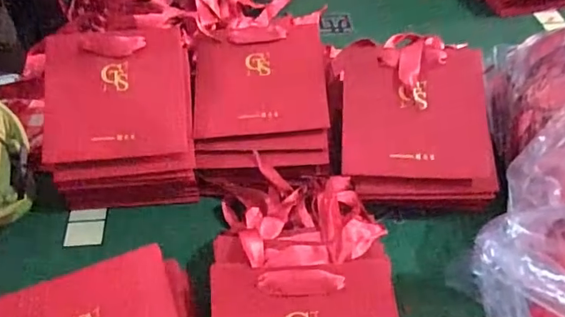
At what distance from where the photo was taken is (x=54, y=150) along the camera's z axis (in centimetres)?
47.2

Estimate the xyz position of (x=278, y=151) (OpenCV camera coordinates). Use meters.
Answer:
(-0.004, -0.007, 0.506)

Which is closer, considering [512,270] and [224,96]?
[512,270]

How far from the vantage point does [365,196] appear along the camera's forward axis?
50.6 centimetres

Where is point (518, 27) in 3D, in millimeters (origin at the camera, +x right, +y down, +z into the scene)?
(367, -204, 788)

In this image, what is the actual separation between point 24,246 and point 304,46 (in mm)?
366

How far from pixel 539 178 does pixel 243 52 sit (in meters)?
0.318

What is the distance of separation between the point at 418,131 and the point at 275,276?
8.71 inches

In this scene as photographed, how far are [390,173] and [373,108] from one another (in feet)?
0.225

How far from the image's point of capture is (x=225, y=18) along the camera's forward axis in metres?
0.704

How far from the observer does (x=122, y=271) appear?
0.395 meters

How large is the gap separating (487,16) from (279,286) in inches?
24.83

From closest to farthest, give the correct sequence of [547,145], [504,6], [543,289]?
[543,289] < [547,145] < [504,6]

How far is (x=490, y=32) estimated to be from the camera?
79.6 centimetres

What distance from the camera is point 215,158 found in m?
0.502

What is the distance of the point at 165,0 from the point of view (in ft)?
2.206

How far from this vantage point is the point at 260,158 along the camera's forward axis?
49.8 centimetres

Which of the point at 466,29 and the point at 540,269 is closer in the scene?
the point at 540,269

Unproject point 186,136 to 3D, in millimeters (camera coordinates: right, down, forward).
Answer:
(-97, -22, 493)

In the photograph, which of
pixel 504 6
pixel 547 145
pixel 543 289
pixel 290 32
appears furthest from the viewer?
pixel 504 6

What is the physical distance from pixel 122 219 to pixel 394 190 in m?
0.285

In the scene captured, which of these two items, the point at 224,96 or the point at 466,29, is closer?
the point at 224,96

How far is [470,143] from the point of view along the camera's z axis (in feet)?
1.607
